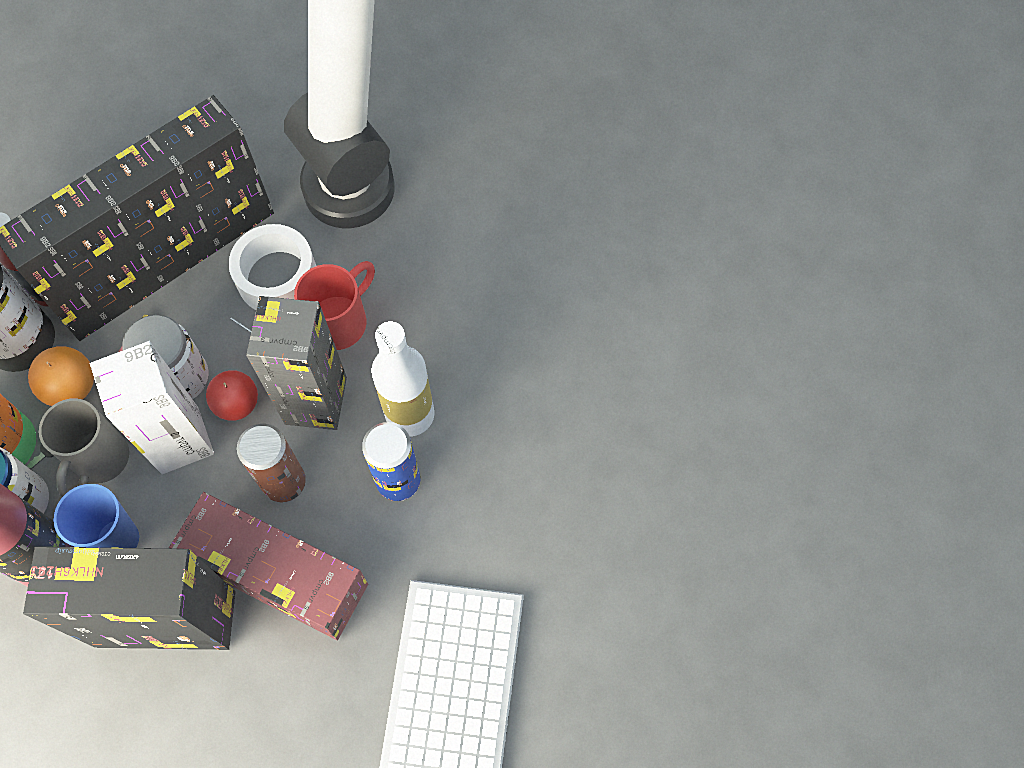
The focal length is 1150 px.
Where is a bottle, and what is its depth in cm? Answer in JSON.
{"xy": [402, 381], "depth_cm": 124.2}
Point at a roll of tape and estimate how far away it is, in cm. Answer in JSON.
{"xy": [261, 247], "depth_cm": 145.9}
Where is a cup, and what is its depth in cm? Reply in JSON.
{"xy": [94, 519], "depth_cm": 131.7}
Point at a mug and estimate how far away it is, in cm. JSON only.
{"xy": [338, 298], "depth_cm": 145.0}
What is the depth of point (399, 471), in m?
1.254
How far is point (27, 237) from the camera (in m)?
1.268
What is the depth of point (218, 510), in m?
1.274
